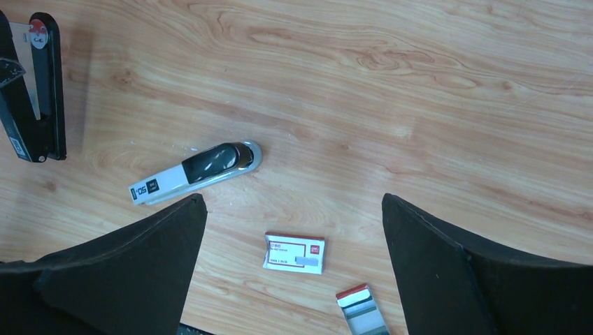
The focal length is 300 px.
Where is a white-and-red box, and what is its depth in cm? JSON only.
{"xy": [295, 251], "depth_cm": 33.7}
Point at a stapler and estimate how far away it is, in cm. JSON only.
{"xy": [31, 94], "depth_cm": 30.9}
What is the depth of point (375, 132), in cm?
33.4
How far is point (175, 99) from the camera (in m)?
0.358
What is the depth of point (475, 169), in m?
0.324
